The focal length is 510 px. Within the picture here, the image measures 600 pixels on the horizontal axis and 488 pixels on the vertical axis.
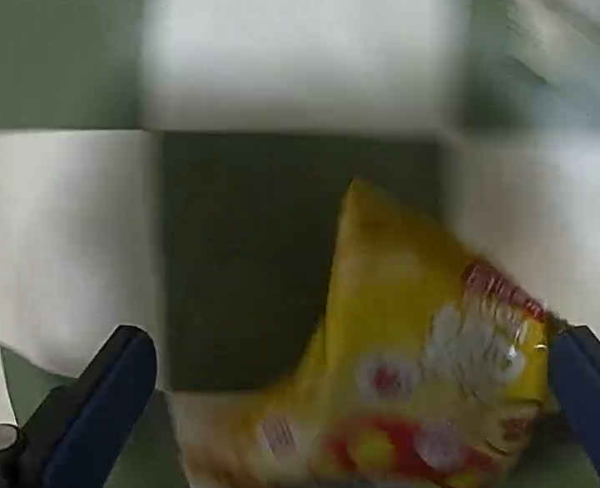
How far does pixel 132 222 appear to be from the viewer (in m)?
0.120

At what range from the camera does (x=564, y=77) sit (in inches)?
3.55

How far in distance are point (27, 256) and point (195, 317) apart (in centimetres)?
5.6

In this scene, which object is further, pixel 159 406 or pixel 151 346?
pixel 159 406

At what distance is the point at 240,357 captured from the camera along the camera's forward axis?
0.122 metres

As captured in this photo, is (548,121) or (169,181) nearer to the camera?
(548,121)

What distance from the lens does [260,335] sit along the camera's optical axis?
119mm

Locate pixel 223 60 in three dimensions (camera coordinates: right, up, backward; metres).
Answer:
(-0.017, 0.040, -0.106)

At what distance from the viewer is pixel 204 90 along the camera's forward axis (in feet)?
0.356

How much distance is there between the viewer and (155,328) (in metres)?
0.125

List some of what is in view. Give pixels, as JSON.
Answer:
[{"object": "yellow snack packet", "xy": [414, 394]}]

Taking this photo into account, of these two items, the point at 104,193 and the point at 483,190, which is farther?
the point at 104,193

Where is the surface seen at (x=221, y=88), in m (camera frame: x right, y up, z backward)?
(-0.018, 0.034, -0.107)

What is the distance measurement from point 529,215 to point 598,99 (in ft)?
0.096

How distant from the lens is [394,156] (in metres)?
0.104

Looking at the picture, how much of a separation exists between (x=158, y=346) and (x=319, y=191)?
5.9 cm

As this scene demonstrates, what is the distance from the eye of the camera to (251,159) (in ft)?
0.361

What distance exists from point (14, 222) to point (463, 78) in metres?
0.125
